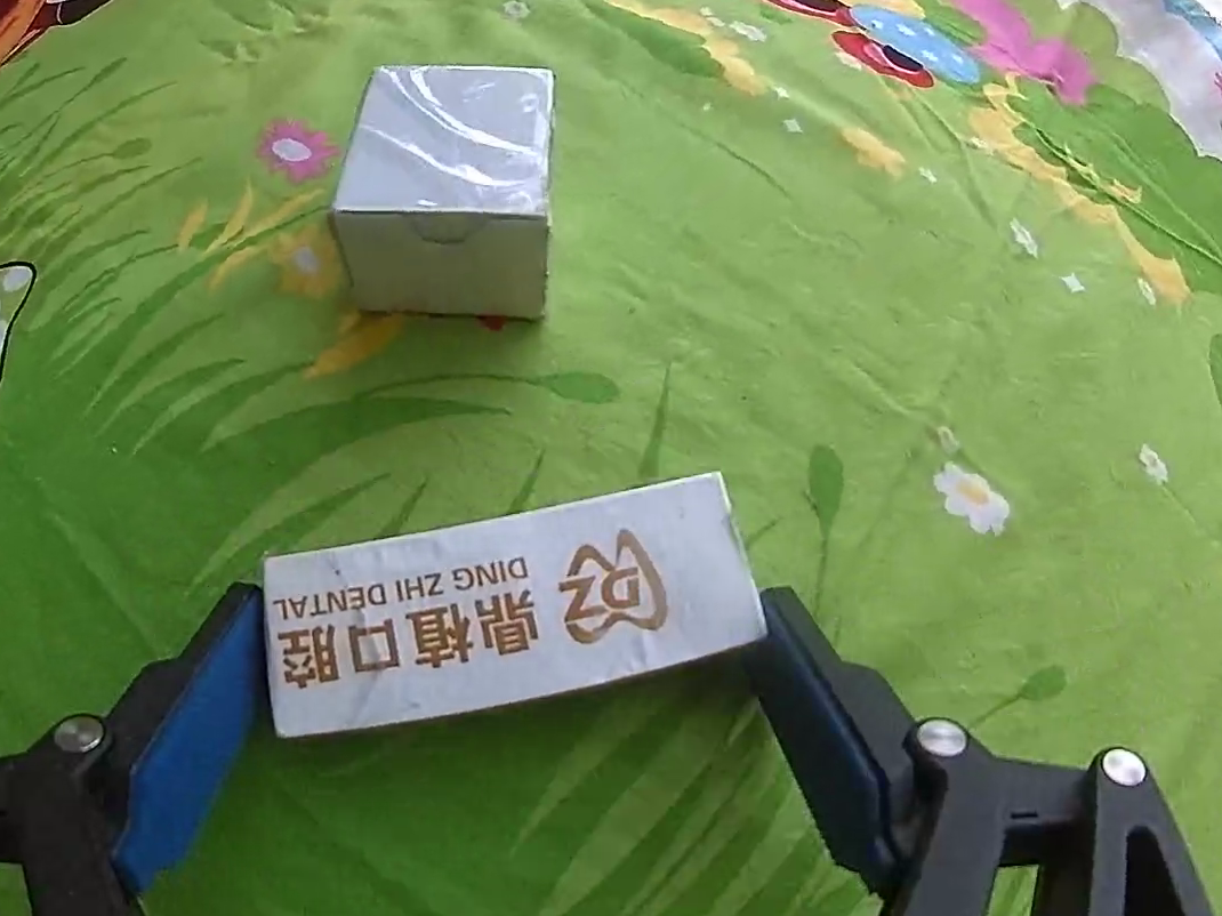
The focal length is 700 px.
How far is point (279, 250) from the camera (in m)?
0.155
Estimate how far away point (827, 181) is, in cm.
17.1
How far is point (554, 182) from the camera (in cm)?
16.7
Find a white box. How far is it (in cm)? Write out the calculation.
Position in the image: (441, 215)
Edges: (337, 188), (549, 193)
Apparent size = √((549 - 337)² + (193 - 188)²) = 212 px
Real size ≈ 3.8 cm
Depth = focal length · real size / apparent size = 700 · 3.8 / 212 = 12.5 cm
